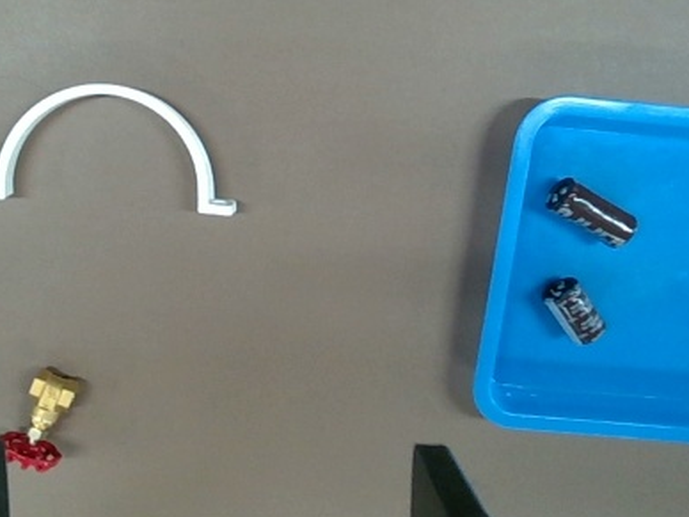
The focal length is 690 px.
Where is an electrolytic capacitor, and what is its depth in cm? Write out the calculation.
Position in the image: (563, 297)
Edges: (553, 281), (595, 340)
Size in pixels = √((595 - 553)² + (340 - 281)²) = 72 px
Physical size ≈ 5.5 cm
Depth = focal length · physical size / size in pixels = 690 · 5.5 / 72 = 52.7 cm
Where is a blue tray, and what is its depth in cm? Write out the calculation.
Position in the image: (670, 373)
Edges: (642, 438), (669, 107)
Size in pixels = √((669 - 642)² + (438 - 107)²) = 332 px
Physical size ≈ 26.2 cm
Depth = focal length · physical size / size in pixels = 690 · 26.2 / 332 = 54.5 cm
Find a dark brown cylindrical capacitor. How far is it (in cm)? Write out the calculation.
Position in the image: (576, 203)
Edges: (552, 188), (631, 236)
Size in pixels = √((631 - 552)² + (236 - 188)²) = 92 px
Physical size ≈ 6.7 cm
Depth = focal length · physical size / size in pixels = 690 · 6.7 / 92 = 50.2 cm
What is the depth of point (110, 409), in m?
0.58
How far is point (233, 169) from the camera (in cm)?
53.7
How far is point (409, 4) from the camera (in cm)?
51.4
